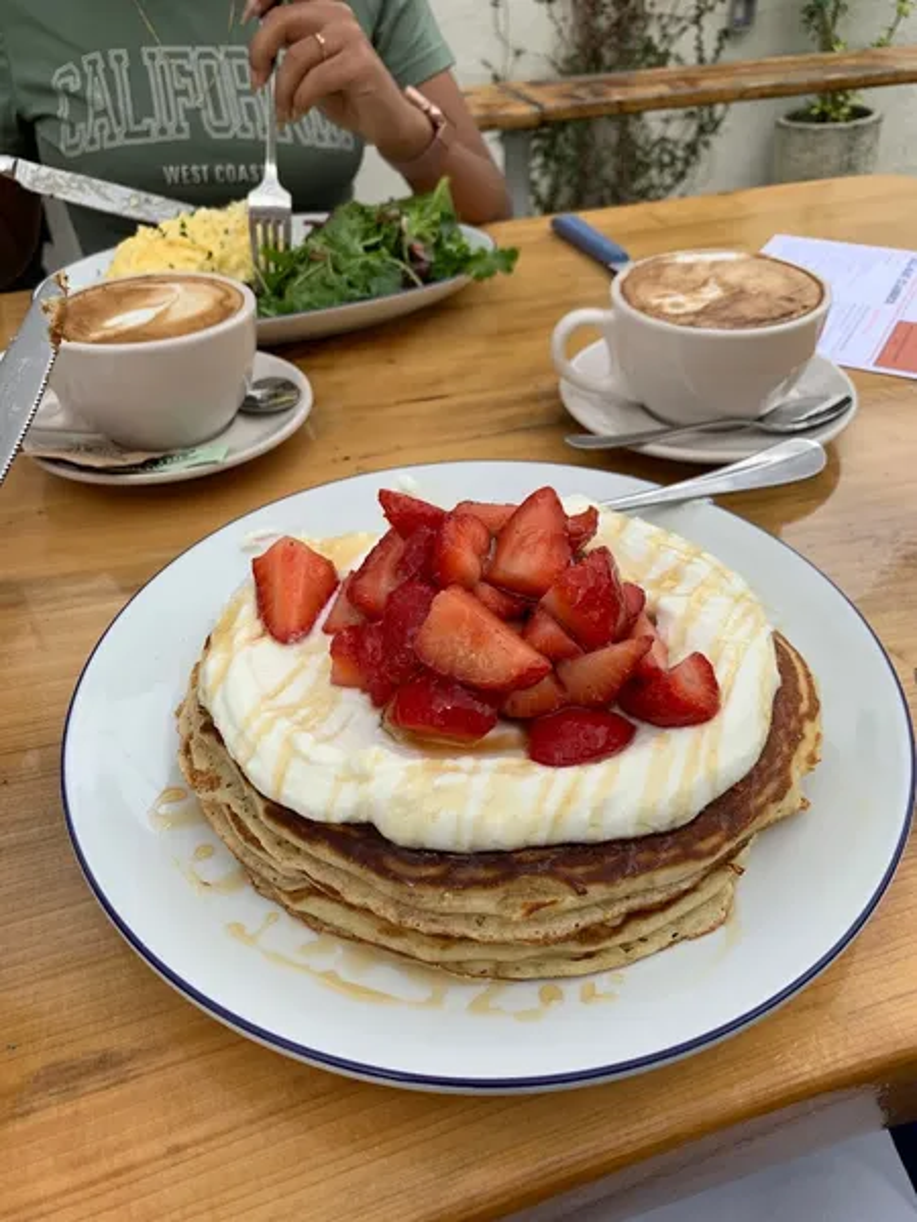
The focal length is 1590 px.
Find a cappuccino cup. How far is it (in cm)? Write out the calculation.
Pixel: (702, 335)
Opposite edges: (553, 357), (826, 314)
Size in pixels = √((826 - 553)² + (357 - 314)²) = 276 px
Real size ≈ 13.1 cm
Distance from the camera = focal length × real size / size in pixels = 1590 × 13.1 / 276 = 75.5 cm
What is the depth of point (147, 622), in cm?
62.9
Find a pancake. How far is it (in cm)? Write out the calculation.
Pixel: (508, 886)
Opposite edges: (251, 874), (801, 807)
Size in pixels = √((801 - 251)² + (874 - 807)²) = 554 px
Real size ≈ 18.6 cm
Distance from the camera = focal length × real size / size in pixels = 1590 × 18.6 / 554 = 53.4 cm
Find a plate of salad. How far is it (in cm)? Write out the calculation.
Pixel: (343, 265)
Opposite edges: (70, 286), (514, 253)
Size in pixels = √((514 - 70)² + (286 - 253)²) = 445 px
Real size ≈ 25.0 cm
Distance from the camera = focal length × real size / size in pixels = 1590 × 25.0 / 445 = 89.3 cm
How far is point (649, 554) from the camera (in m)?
0.61
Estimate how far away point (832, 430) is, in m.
0.75
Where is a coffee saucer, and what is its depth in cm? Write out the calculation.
Pixel: (704, 440)
Opposite edges: (567, 410), (854, 414)
Size in pixels = √((854 - 567)² + (414 - 410)²) = 287 px
Real size ≈ 14.2 cm
Distance from the camera = focal length × real size / size in pixels = 1590 × 14.2 / 287 = 78.7 cm
